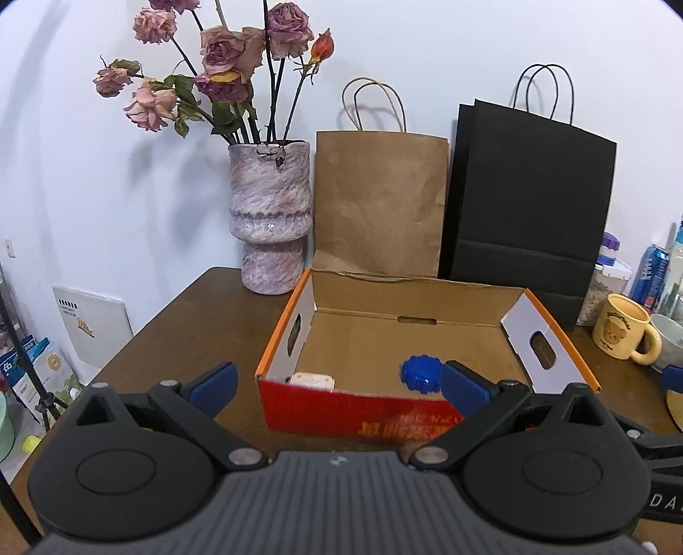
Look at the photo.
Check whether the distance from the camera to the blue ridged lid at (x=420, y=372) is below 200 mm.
nope
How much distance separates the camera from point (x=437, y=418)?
Its depth is about 245 mm.
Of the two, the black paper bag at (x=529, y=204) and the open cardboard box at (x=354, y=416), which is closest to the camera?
The open cardboard box is closest.
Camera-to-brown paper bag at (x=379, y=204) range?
472 mm or so.
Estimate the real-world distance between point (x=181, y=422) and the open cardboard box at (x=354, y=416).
204 mm or so.
